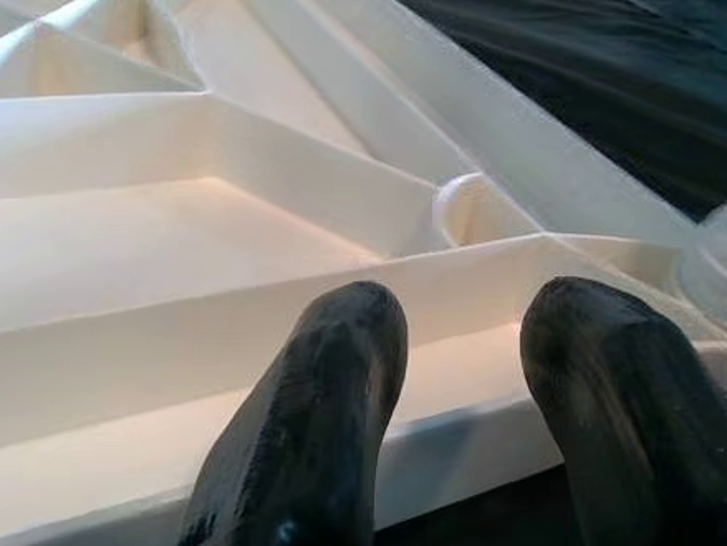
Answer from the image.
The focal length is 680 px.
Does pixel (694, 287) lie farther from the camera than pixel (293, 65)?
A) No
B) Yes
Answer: A
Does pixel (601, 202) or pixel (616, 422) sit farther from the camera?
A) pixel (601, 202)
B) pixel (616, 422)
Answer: A
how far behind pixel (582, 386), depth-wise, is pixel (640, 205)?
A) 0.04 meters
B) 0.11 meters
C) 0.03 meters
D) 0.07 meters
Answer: B
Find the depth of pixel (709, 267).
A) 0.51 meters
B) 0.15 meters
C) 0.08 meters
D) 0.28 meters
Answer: B
